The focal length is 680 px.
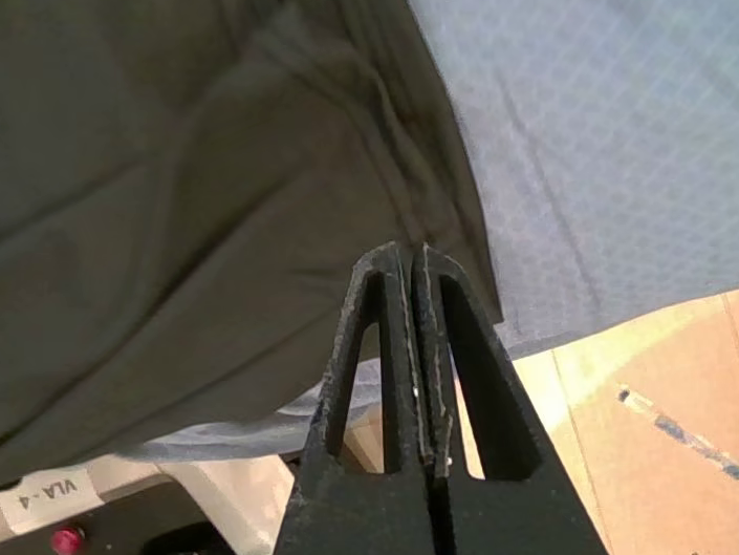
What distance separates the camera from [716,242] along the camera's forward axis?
262mm

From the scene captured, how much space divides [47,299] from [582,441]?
2.252 ft

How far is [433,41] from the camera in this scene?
24.0 cm

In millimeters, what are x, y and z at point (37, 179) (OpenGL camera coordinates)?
(-124, 36, -247)

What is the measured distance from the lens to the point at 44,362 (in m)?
0.27

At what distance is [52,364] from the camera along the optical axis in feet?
0.87

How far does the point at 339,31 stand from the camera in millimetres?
238

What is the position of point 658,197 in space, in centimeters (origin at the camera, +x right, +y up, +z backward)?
(10.5, 2.9, -25.1)

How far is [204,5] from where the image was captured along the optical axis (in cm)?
23.5

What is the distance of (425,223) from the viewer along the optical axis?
24.7cm

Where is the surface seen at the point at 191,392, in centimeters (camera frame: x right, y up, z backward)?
(-7.1, -4.6, -26.5)

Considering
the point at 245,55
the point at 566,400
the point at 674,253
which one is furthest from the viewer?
the point at 566,400

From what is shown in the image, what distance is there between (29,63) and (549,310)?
0.22 metres

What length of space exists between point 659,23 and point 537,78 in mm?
43

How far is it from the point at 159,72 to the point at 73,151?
4.3 centimetres

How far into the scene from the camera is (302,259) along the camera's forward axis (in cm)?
24.6

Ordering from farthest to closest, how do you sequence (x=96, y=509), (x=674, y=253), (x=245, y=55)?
1. (x=96, y=509)
2. (x=674, y=253)
3. (x=245, y=55)

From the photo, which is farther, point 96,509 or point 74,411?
point 96,509

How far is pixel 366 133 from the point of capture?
8.96 inches

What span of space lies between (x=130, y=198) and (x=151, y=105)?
3.4 cm

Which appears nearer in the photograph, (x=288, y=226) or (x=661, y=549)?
(x=288, y=226)

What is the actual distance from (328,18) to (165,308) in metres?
0.12

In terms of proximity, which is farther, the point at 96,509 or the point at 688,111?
the point at 96,509
